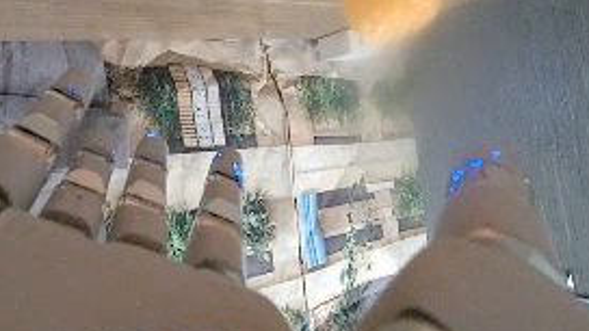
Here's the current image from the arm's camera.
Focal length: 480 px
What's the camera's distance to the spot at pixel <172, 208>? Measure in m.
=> about 0.634 m
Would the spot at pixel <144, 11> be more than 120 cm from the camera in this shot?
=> no
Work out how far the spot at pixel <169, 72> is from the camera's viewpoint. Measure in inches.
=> about 26.0 in
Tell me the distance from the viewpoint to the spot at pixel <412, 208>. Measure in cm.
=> about 121.6 cm
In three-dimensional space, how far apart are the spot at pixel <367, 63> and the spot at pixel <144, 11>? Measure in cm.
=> about 69.4 cm
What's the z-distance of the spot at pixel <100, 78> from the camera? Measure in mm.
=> about 570 mm
